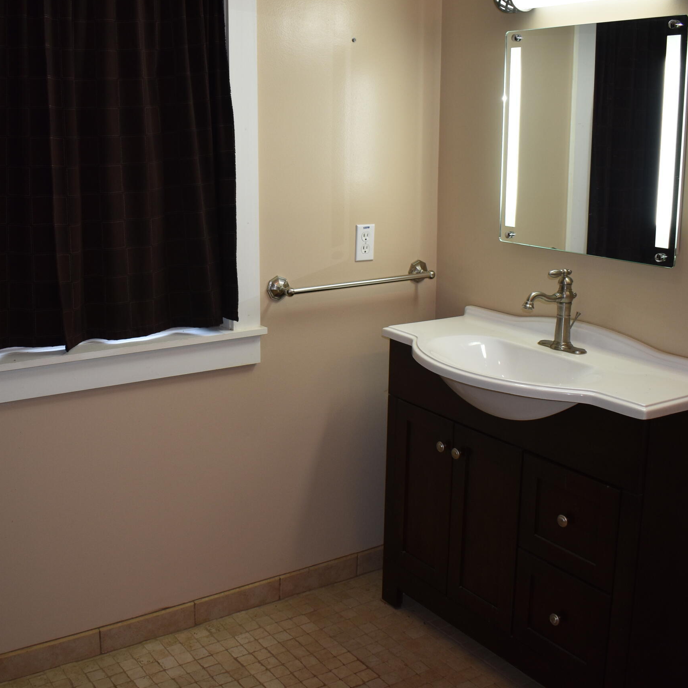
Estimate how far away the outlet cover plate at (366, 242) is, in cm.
291.7
